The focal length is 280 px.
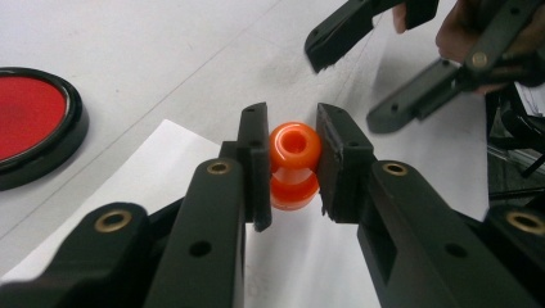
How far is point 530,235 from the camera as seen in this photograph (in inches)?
2.03

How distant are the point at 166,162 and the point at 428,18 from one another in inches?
6.99

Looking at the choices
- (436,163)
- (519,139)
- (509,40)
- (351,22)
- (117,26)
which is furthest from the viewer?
(519,139)

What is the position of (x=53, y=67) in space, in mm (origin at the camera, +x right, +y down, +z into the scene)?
(-133, -53, 167)

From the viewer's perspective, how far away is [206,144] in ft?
0.506

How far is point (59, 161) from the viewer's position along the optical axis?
0.427 ft

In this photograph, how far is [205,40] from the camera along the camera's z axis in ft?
0.687

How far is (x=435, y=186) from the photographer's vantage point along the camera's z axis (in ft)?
0.544

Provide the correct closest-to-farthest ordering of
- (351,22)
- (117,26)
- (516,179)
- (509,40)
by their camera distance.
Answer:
(509,40) < (351,22) < (117,26) < (516,179)

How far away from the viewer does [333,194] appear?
78 mm

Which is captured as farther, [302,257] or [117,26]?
[117,26]

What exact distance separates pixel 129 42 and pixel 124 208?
6.89 inches

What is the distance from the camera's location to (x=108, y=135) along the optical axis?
147 mm

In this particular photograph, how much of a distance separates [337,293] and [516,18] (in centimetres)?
13.2

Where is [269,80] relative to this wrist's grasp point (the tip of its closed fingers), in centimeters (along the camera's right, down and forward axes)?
(-0.7, -4.7, 8.7)

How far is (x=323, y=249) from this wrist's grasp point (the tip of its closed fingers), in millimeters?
58

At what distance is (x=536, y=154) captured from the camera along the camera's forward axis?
1.086 metres

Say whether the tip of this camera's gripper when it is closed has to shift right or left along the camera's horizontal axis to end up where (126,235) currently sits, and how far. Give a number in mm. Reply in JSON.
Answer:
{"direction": "left", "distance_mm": 31}

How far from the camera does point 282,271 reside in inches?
4.80

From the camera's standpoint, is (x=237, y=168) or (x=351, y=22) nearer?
(x=237, y=168)

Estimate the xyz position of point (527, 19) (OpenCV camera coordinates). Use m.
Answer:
(0.098, -0.052, 0.107)

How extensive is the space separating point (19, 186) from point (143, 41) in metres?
0.121

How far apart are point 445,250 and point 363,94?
173 millimetres

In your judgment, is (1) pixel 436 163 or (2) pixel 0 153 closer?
(2) pixel 0 153

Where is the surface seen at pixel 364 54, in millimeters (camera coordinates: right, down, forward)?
(78, -85, 236)

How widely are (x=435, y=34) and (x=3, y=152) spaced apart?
34.7cm

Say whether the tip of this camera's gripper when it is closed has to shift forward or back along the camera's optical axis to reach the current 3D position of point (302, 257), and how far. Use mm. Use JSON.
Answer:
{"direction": "forward", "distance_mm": 20}
